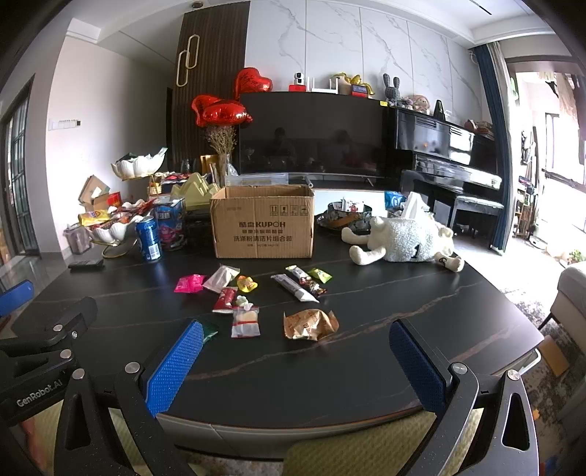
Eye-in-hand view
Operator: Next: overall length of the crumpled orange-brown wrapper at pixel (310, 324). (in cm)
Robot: ~8.0 centimetres.
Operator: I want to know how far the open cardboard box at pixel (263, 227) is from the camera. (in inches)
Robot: ~19.8 inches.
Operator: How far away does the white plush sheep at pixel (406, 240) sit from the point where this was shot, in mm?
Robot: ~504 millimetres.
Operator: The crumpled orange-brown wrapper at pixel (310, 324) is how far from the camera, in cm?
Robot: ~30.0 centimetres.
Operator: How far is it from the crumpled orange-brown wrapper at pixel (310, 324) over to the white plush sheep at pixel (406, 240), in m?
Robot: ~0.348 metres.
